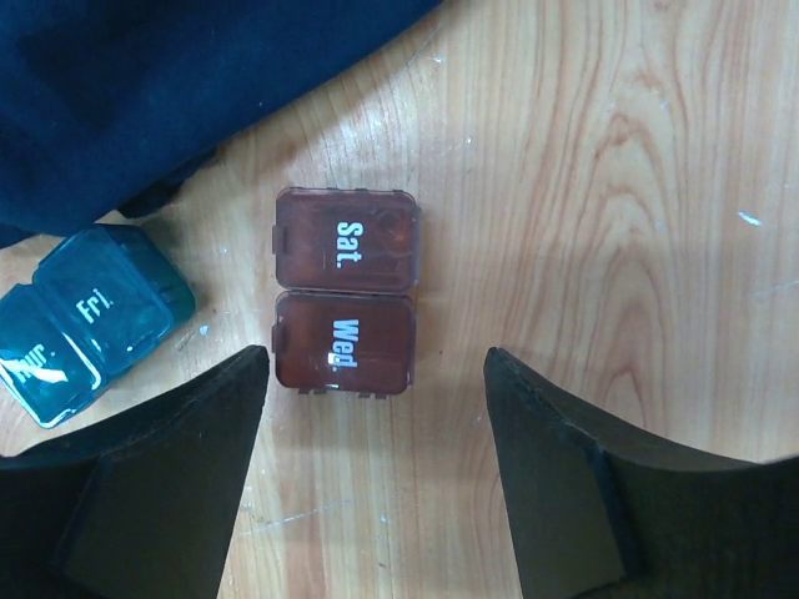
Along the approach direction, how far is the navy cloth seen at x=122, y=92 past the fingertips (m)? Answer: 0.028
If we only count the gripper's forward direction, how far is the reddish-brown pill box seen at x=351, y=242 from the fingertips (m)? Answer: 0.014
Is the navy cloth seen at x=122, y=92 further left than the gripper is? True or false? Answer: true
How far do I need to slide sideways to line up with the reddish-brown pill box seen at x=351, y=242 (m)? Use signs: + is left. Answer: 0.005
